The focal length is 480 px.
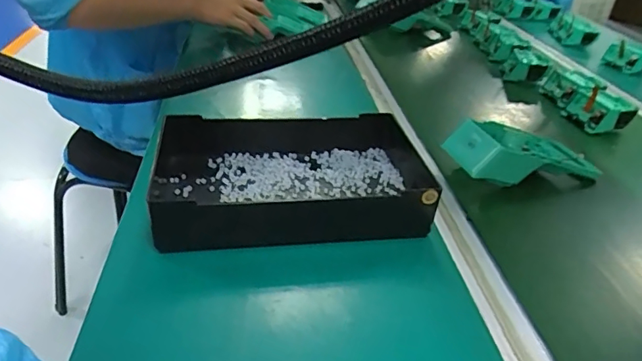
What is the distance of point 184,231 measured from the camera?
411mm

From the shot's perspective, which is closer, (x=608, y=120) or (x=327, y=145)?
(x=327, y=145)

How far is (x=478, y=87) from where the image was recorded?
0.948m

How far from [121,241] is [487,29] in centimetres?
92.6

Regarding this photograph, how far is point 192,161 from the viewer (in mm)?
538

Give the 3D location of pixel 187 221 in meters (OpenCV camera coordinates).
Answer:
(-0.113, 0.034, 0.406)

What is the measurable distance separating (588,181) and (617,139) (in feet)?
0.608

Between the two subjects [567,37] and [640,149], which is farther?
[567,37]

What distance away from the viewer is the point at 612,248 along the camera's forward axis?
2.833ft

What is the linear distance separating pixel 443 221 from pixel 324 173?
5.38 inches

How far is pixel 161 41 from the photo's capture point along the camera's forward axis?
875 millimetres

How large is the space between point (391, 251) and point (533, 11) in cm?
106.1

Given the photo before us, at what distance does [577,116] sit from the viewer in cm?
72.1

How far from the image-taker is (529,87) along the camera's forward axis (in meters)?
0.866

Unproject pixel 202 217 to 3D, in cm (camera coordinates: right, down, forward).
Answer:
(-10.0, 3.1, 40.5)

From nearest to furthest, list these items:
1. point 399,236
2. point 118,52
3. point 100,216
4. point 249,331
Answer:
1. point 249,331
2. point 399,236
3. point 118,52
4. point 100,216

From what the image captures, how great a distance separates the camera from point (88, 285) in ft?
5.034

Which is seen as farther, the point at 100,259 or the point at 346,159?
the point at 100,259

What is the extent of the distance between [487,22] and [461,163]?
1.965 feet

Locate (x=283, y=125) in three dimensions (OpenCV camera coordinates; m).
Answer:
(-0.044, -0.063, 0.553)

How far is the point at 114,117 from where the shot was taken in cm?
90.3

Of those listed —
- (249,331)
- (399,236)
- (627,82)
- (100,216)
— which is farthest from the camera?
(100,216)

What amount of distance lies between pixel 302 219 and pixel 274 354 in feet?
0.379
